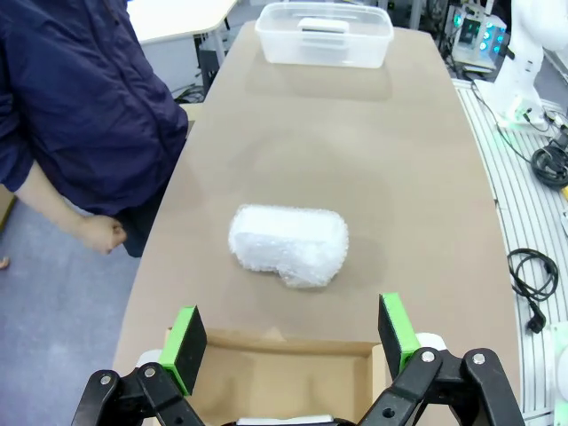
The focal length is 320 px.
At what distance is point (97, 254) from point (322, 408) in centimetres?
160.7

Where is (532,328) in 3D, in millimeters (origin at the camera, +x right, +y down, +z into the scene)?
(488, 220, 486)

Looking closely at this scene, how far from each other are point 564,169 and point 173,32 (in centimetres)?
130.7

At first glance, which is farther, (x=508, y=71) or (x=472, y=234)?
(x=508, y=71)

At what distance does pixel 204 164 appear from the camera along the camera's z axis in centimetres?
58.2

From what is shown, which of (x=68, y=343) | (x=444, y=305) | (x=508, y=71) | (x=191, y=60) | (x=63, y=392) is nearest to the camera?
(x=444, y=305)

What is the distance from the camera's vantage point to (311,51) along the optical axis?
2.275ft

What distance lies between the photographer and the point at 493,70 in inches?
89.22

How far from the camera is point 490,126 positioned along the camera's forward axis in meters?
0.803

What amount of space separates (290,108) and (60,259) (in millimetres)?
1649

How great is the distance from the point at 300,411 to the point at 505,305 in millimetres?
344

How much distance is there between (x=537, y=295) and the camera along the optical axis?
530 mm

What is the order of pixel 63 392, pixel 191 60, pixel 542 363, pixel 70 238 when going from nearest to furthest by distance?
pixel 542 363 → pixel 63 392 → pixel 70 238 → pixel 191 60

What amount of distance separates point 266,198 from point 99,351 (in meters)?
1.312

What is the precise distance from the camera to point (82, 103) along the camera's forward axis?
1.539 feet

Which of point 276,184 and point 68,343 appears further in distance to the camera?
point 68,343

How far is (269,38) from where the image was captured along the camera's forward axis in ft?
2.187

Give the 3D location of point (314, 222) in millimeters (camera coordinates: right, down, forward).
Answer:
(35, 5, 411)

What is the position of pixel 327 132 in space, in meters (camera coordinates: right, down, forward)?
(0.077, -0.167, 0.610)

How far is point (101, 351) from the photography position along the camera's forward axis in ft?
4.154

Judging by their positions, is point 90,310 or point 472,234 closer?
point 472,234

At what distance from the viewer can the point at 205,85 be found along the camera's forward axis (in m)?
1.981

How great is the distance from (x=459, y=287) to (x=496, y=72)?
9.236 feet
